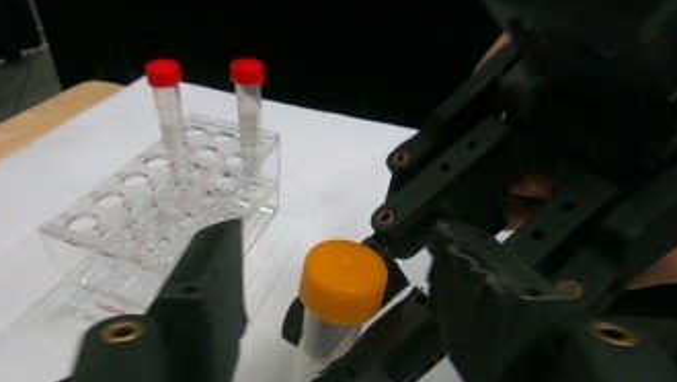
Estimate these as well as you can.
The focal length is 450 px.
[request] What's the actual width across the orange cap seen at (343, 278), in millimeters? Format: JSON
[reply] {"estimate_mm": 20}
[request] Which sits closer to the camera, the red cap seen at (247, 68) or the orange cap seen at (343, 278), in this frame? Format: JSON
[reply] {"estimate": "orange cap"}
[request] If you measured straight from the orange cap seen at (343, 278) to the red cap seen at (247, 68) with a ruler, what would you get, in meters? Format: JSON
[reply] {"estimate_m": 0.220}
